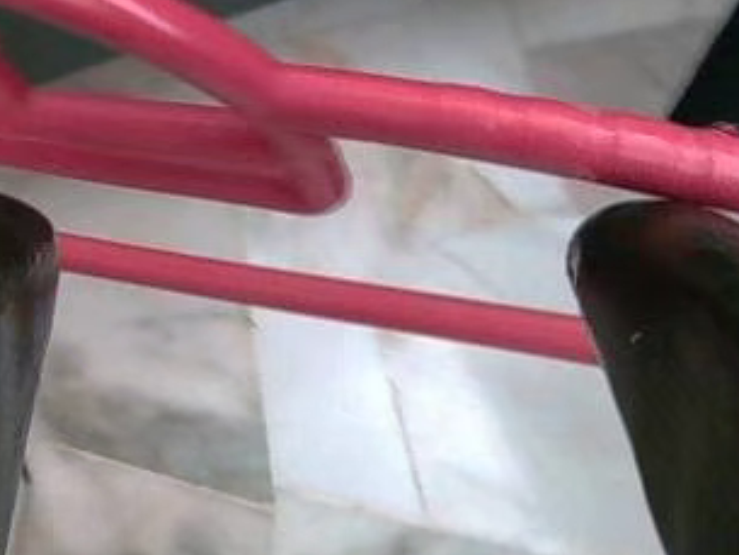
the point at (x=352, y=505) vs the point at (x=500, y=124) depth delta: 73.1 centimetres
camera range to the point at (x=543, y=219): 93.2 centimetres
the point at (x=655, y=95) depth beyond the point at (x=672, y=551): 89.6 centimetres
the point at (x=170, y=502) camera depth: 82.1 centimetres
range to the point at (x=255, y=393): 86.0 centimetres
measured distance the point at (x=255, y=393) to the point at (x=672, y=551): 78.6 centimetres
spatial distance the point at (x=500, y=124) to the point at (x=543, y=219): 85.3 centimetres
